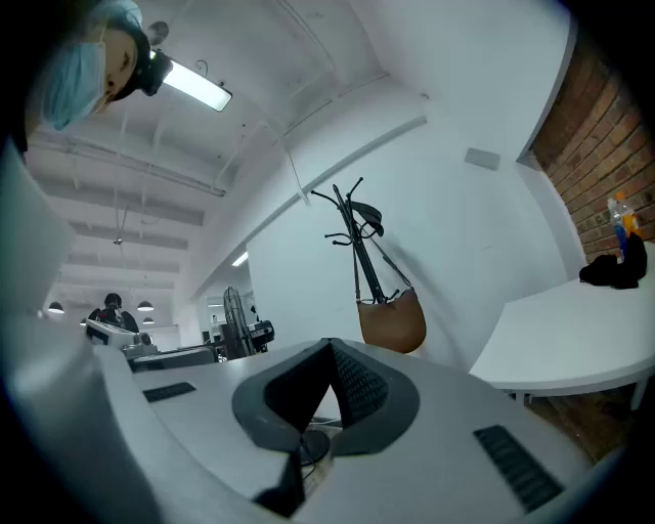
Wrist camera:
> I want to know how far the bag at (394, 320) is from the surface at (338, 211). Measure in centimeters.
Around 84.7 centimeters.
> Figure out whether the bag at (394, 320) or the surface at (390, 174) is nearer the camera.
The bag at (394, 320).
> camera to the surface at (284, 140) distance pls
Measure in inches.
Around 57.2 inches.
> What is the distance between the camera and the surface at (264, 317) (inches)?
Around 56.1 inches.
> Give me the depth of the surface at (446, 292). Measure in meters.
Around 0.736 meters.
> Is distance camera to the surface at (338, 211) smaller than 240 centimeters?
Yes.
